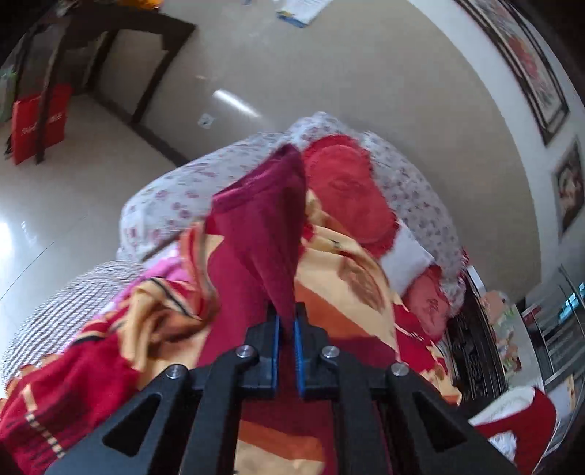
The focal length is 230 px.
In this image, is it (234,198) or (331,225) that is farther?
(331,225)

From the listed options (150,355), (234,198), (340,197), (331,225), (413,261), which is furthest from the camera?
(413,261)

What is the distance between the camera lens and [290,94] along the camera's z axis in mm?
951

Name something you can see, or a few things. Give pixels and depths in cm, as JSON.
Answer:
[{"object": "bedding", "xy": [176, 197], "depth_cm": 36.1}]

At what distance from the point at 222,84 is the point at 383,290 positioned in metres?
1.266

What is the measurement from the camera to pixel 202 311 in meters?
0.217

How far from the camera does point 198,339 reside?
8.01 inches

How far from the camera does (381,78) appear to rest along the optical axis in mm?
789

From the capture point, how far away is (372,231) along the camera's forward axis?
71.0 centimetres

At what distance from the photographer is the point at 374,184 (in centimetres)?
73.1

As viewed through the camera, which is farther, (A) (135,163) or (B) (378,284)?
(A) (135,163)

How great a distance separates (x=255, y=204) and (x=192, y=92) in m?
1.400

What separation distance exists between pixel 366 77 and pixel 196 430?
1262 millimetres

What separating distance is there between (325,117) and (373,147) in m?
0.228

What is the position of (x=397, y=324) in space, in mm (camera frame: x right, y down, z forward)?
(303, 197, 514)

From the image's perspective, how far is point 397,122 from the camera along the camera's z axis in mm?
898

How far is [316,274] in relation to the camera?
1.232ft

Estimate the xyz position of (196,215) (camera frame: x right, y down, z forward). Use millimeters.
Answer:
(-149, -60, 362)
